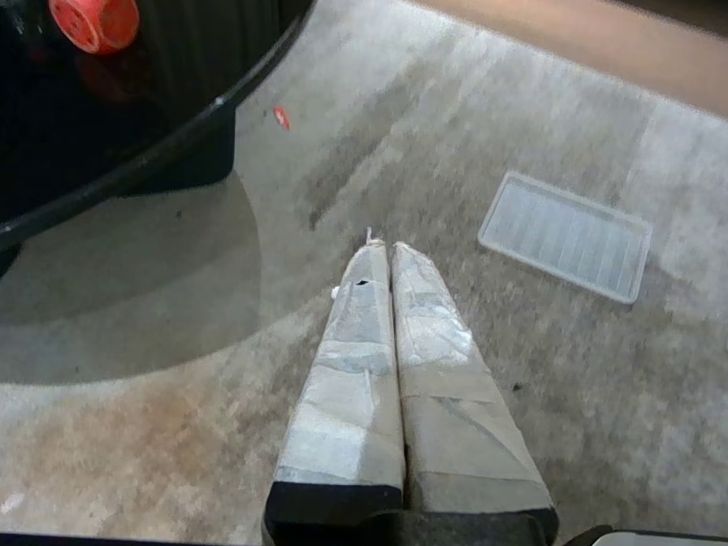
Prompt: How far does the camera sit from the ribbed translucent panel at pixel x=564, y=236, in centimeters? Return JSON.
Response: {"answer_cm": 92.0}

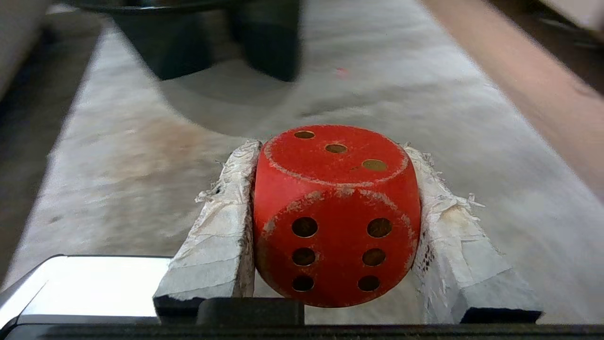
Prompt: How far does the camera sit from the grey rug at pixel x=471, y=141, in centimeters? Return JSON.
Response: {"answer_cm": 92.9}

